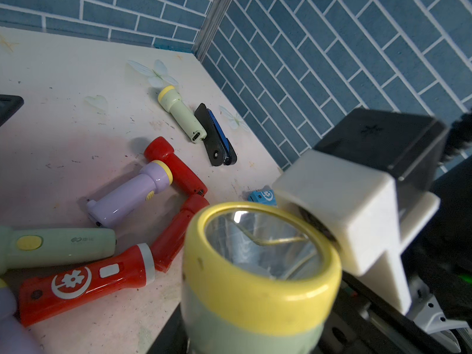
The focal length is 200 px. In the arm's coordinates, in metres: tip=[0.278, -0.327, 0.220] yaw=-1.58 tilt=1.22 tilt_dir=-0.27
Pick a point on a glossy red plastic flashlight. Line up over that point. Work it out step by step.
Glossy red plastic flashlight: at (50, 295)
Spot straight below the gripper: (129, 333)
Gap right in the picture ≈ -0.084 m
Gap up in the picture ≈ 0.023 m
Picture right, in the arm's axes = (cos(yaw), sin(yaw)) = (cos(-1.58), sin(-1.58)) = (-0.009, -1.000)
Picture up, in the arm's axes = (-sin(yaw), cos(yaw)) = (1.000, -0.009)
Move = gap right × picture right + gap up × picture up = -0.084 × (-0.009, -1.000) + 0.023 × (1.000, -0.009) = (0.024, 0.084) m
Target = tip + move = (0.278, -0.327) + (0.024, 0.084) = (0.302, -0.243) m
Distance to move = √(0.024² + 0.084²) = 0.087 m
Lined up already (within 0.02 m)? 0.087 ≥ 0.02, so no
